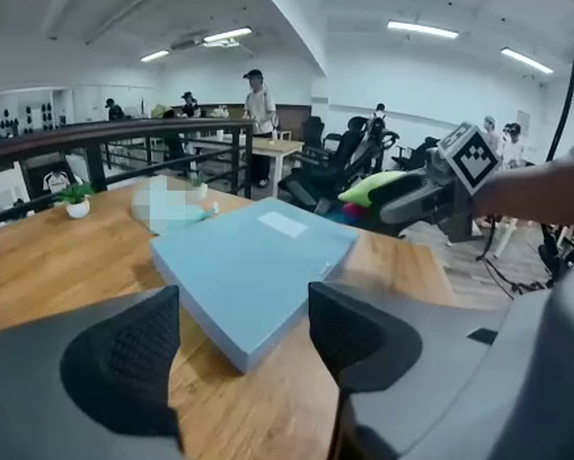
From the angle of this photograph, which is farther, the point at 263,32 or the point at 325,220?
the point at 263,32

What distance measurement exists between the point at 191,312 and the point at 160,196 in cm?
34.5

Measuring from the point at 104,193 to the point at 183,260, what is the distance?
1.739 feet

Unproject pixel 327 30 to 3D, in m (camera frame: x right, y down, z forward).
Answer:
(1.154, -4.190, 3.072)

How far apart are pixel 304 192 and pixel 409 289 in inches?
29.43

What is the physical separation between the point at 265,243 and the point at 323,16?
4733 mm

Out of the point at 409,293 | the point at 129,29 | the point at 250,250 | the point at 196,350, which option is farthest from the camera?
the point at 129,29

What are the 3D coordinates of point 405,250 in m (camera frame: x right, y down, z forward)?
(0.296, 0.058, 0.491)

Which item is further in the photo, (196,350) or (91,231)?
(91,231)

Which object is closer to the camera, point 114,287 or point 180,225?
point 114,287

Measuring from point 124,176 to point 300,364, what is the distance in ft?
2.97

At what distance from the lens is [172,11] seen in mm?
1996

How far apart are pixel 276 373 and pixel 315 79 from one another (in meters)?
5.18

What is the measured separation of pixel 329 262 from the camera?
316 millimetres

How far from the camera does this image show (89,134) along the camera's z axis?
42.5 cm

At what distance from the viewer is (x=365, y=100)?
3944 mm

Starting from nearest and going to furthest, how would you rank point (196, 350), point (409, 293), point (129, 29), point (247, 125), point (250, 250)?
1. point (196, 350)
2. point (250, 250)
3. point (409, 293)
4. point (247, 125)
5. point (129, 29)

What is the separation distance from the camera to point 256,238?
1.108ft

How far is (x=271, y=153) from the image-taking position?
1.70m

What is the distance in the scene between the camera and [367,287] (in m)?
0.37

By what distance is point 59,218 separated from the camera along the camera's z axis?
1.040 ft

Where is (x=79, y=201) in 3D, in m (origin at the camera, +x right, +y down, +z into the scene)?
(-0.522, -0.047, 0.335)

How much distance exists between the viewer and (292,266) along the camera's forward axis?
29.5 centimetres
